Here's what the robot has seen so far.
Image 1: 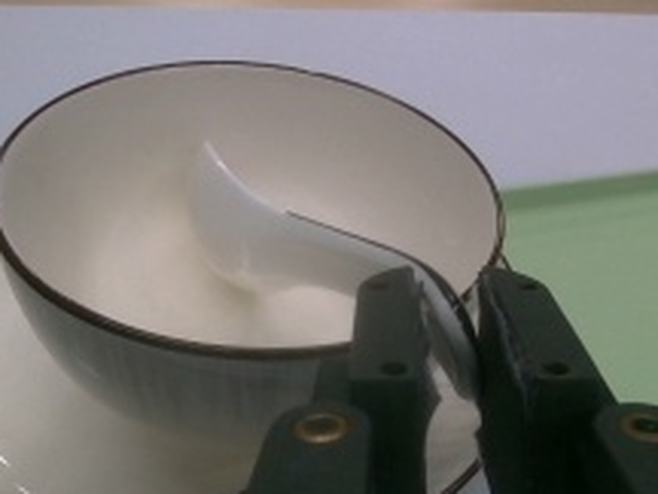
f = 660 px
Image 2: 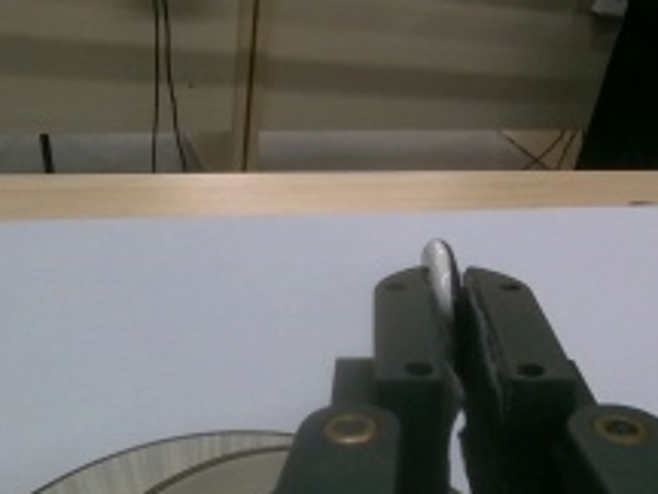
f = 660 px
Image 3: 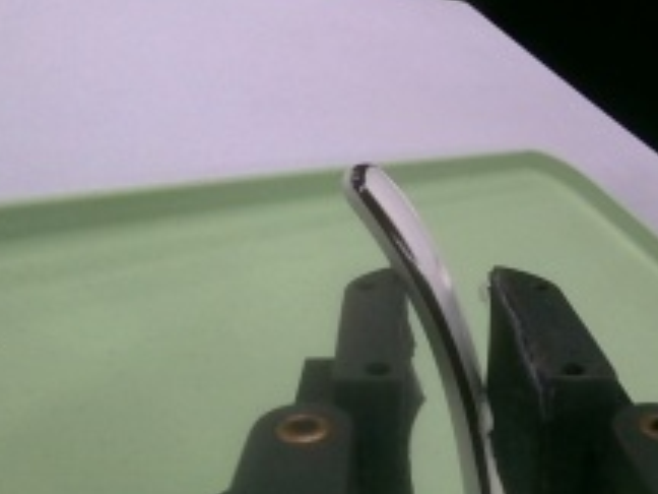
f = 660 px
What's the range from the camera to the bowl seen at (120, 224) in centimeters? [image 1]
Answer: 18 cm
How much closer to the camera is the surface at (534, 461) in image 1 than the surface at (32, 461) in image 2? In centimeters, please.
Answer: 17 cm
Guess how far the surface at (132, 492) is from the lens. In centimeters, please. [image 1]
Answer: 16 cm
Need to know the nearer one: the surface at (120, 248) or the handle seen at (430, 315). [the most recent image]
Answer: The handle seen at (430, 315)
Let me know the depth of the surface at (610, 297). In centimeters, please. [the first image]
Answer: 25 cm
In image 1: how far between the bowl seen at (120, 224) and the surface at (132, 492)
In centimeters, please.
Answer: 7 cm
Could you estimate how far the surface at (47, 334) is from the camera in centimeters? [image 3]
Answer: 16 cm
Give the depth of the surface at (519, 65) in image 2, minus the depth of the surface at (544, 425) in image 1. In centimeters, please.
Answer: 169 cm
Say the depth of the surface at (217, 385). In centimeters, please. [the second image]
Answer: 29 cm
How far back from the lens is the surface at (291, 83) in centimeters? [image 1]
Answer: 20 cm
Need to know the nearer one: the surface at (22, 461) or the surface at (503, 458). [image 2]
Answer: The surface at (503, 458)
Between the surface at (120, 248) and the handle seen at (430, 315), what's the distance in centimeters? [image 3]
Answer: 13 cm
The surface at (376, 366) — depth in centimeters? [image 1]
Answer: 8 cm
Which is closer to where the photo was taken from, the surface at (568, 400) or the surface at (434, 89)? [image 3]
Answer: The surface at (568, 400)
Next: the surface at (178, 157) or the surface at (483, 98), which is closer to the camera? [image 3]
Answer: The surface at (178, 157)
